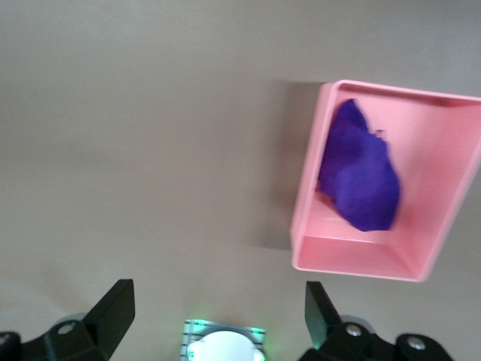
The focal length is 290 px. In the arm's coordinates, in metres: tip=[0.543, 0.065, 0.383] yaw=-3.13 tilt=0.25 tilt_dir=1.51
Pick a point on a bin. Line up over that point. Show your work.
Bin: pixel (303, 210)
Spot straight below the gripper: (237, 139)
Error right in the picture: about 0.110 m
Error up in the picture: about -0.105 m
Picture right, in the arm's axes = (cos(yaw), sin(yaw)) = (cos(-3.13), sin(-3.13)) = (-1.000, -0.012)
Picture up, in the arm's axes = (-sin(yaw), cos(yaw)) = (0.012, -1.000)
Move = error right * picture right + error up * picture up = 0.110 * (-1.000, -0.012) + (-0.105) * (0.012, -1.000) = (-0.111, 0.104) m
Goal = tip + move = (0.543, 0.065) + (-0.111, 0.104) = (0.432, 0.169) m
Distance to move = sqrt((-0.111)^2 + 0.104^2) = 0.152 m
Lined up already (within 0.02 m)? 0.152 >= 0.02, so no
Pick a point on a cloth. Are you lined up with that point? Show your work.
Cloth: pixel (360, 180)
Spot straight below the gripper: (237, 139)
Error right in the picture: about 0.218 m
Error up in the picture: about -0.070 m
Picture right, in the arm's axes = (cos(yaw), sin(yaw)) = (cos(-3.13), sin(-3.13)) = (-1.000, -0.012)
Picture up, in the arm's axes = (-sin(yaw), cos(yaw)) = (0.012, -1.000)
Move = error right * picture right + error up * picture up = 0.218 * (-1.000, -0.012) + (-0.070) * (0.012, -1.000) = (-0.219, 0.067) m
Goal = tip + move = (0.543, 0.065) + (-0.219, 0.067) = (0.324, 0.132) m
Distance to move = sqrt((-0.219)^2 + 0.067^2) = 0.229 m
Lined up (within 0.02 m)? 0.229 >= 0.02, so no
